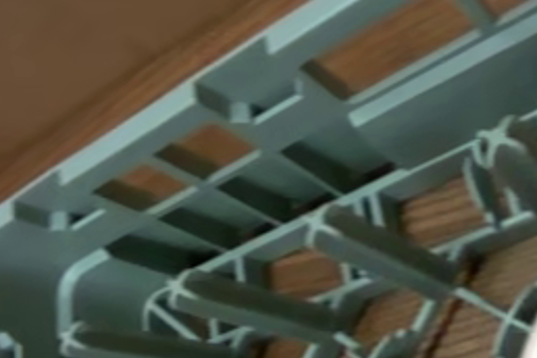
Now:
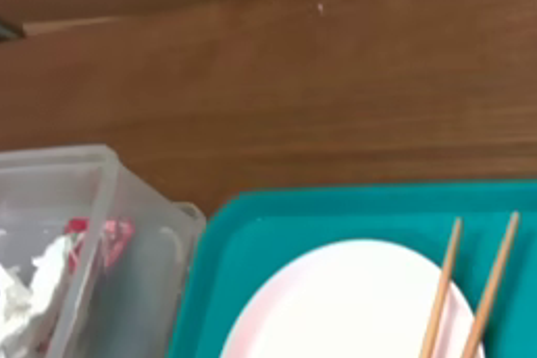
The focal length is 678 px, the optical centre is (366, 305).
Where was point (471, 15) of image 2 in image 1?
hidden
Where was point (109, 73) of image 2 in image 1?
out of view
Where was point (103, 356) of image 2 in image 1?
out of view
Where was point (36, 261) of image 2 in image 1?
out of view
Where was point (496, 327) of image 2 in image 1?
out of view
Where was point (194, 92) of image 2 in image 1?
out of view
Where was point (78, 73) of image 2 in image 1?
out of view
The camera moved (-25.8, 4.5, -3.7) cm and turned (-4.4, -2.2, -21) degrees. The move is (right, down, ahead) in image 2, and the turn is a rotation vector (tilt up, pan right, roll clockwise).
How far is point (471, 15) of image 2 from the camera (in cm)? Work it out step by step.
Same point in image 1: hidden, so can't triangulate
Estimated depth ≈ 47.8 cm
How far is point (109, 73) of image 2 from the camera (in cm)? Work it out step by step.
Same point in image 1: out of view, so can't triangulate
Estimated depth ≈ 67.1 cm
